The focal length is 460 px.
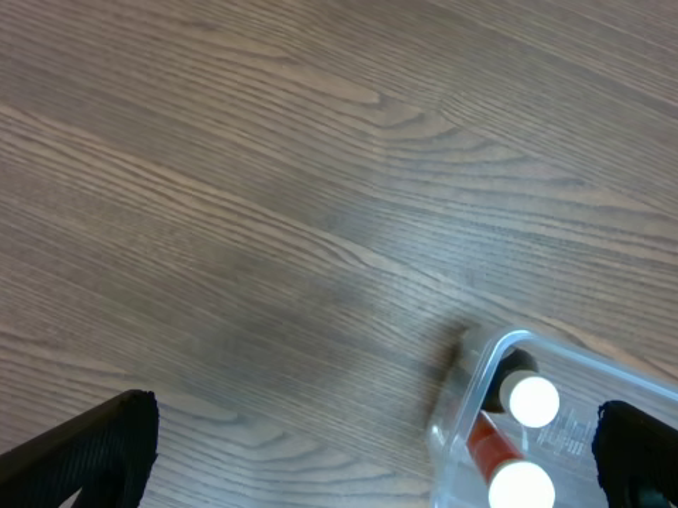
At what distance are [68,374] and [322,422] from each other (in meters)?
0.202

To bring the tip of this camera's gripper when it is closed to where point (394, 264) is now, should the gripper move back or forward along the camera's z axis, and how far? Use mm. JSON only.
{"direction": "forward", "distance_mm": 277}

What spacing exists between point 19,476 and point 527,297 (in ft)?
1.200

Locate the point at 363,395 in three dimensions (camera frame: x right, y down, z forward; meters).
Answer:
(0.021, 0.115, 0.370)

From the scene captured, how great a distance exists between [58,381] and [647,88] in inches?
21.33

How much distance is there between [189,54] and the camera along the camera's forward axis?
378mm

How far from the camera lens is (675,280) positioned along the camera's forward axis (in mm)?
370

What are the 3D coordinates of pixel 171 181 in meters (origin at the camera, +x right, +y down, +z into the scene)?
(-0.132, -0.058, 0.376)

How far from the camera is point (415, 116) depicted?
14.78 inches

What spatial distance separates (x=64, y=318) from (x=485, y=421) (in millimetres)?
328

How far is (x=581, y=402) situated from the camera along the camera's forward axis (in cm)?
36.8

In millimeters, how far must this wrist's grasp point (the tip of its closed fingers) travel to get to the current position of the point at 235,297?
291

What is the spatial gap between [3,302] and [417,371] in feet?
1.079

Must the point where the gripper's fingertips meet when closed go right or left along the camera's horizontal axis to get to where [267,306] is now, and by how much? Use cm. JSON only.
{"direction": "left", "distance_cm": 6.3}

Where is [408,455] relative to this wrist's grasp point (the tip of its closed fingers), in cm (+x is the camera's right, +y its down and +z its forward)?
(5.1, 13.0, 27.3)

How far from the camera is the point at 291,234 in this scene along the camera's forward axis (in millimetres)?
374

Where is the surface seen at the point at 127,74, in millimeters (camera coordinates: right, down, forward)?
(-167, -144, 378)

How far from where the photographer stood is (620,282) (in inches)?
14.57

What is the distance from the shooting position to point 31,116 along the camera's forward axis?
37.8 cm

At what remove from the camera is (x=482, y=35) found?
1.235 feet

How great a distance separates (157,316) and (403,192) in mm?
219

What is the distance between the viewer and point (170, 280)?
0.373 m
